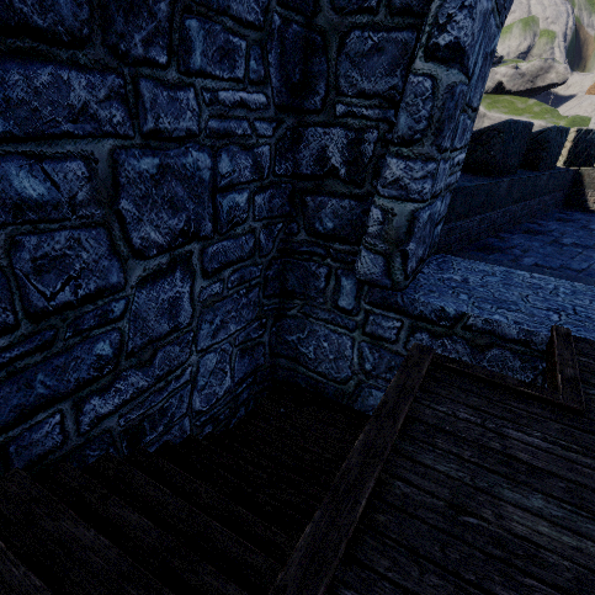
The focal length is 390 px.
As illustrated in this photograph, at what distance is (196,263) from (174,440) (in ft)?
6.55

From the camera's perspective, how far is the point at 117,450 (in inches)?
132

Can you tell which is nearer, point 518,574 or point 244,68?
point 518,574

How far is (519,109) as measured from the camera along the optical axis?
2649 inches

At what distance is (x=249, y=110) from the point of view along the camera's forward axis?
3807 mm

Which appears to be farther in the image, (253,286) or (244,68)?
(253,286)

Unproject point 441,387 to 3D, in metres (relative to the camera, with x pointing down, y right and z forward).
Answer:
(0.68, 1.05, 3.00)

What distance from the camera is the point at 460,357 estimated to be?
4603 millimetres

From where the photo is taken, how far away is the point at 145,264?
3103mm

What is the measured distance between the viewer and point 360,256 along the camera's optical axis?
4.53 m

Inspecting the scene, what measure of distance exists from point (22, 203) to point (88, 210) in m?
0.42

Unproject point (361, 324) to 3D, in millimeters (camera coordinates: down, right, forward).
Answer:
(358, 781, 5026)

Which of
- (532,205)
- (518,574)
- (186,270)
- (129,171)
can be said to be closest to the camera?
(518,574)

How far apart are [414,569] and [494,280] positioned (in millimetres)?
4482

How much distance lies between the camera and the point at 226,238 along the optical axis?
4.01 m

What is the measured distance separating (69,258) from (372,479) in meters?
2.28

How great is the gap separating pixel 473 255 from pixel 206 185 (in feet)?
15.2

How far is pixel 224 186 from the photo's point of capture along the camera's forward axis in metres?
3.77

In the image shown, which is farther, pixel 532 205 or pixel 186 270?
pixel 532 205

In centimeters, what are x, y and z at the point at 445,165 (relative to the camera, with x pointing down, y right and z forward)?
(-140, 156, 454)

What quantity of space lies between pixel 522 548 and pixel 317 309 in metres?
3.61

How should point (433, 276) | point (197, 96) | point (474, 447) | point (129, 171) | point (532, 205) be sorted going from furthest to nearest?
1. point (532, 205)
2. point (433, 276)
3. point (197, 96)
4. point (129, 171)
5. point (474, 447)

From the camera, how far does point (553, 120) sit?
62.3 meters
